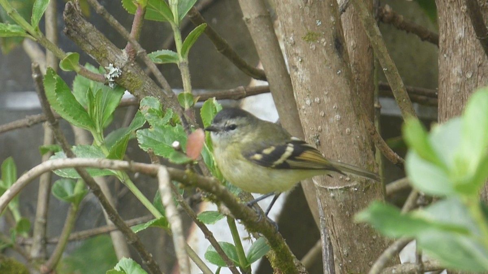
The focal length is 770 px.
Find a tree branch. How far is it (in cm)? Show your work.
Location: (226, 46)
Edges: (188, 11), (265, 80)
Size in the image = √((265 - 188)² + (80 - 11)²) = 103 px
Real size ≈ 7.3 cm
Distance = focal length × real size / size in the image = 770 × 7.3 / 103 = 54.6 cm
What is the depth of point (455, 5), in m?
0.43
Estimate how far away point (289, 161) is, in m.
0.48
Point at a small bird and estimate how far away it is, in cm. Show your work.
Location: (268, 154)
Edges: (205, 130), (379, 181)
Size in the image = √((379 - 205)² + (181 - 130)²) = 181 px
Real size ≈ 11.6 cm
Distance = focal length × real size / size in the image = 770 × 11.6 / 181 = 49.3 cm
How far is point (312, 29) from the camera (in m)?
0.42
